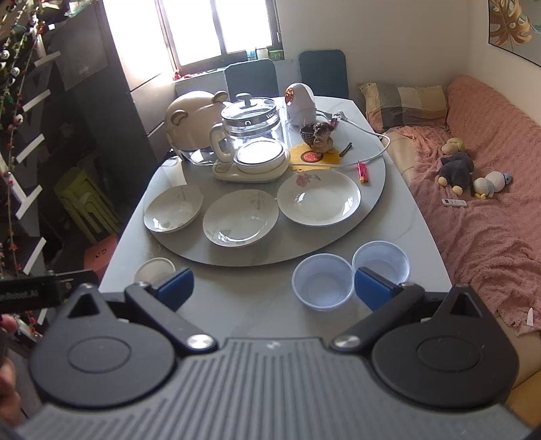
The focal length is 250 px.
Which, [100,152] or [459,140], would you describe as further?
[100,152]

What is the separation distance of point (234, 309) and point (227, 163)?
459 mm

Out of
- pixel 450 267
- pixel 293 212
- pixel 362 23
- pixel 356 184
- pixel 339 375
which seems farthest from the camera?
pixel 362 23

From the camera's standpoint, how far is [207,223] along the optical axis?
0.60 meters

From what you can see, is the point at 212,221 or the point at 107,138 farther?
the point at 107,138

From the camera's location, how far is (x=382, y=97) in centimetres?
160.3

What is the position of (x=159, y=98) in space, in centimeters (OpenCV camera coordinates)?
(-85.7, -82.2, 161.1)

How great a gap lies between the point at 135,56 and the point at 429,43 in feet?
7.11

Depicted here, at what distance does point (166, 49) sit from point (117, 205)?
4.751 feet

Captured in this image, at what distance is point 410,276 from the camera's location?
465mm

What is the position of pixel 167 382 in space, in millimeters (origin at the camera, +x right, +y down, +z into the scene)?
(-22, 36, 40)

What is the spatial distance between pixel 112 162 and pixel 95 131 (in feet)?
1.03

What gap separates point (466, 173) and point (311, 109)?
36.83 inches

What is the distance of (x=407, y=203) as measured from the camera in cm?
60.8

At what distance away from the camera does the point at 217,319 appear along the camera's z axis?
0.46m

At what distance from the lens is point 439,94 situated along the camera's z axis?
150.5cm

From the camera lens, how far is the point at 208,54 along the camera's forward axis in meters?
1.76

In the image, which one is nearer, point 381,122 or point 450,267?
point 450,267

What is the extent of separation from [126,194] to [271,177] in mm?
1837

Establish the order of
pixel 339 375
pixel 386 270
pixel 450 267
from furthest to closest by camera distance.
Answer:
1. pixel 450 267
2. pixel 386 270
3. pixel 339 375

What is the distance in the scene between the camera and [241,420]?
33mm

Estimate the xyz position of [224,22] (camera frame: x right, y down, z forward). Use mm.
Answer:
(-399, -1484, 1571)

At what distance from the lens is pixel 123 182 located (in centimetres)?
188.1
